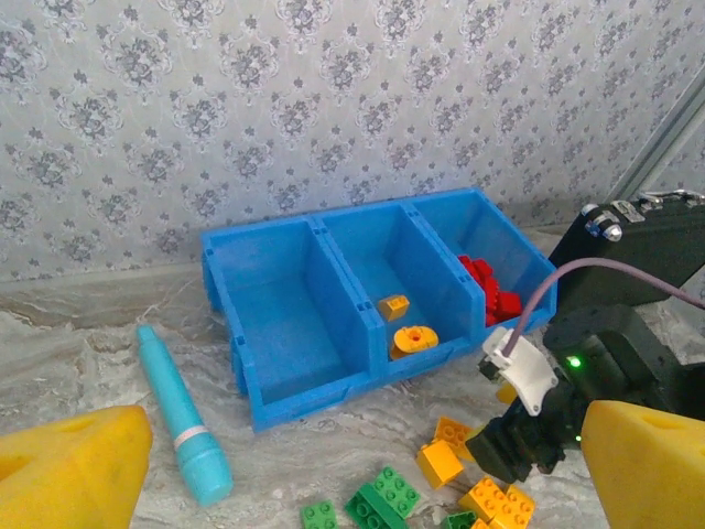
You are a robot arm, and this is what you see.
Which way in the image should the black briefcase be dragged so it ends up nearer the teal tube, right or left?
Left.

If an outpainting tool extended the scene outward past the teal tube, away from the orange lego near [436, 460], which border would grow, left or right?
Left.

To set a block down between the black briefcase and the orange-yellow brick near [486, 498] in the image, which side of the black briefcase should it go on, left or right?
Left.

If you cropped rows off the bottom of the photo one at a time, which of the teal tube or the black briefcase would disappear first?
The teal tube.

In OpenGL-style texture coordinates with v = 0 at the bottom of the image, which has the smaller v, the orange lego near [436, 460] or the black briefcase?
The orange lego.

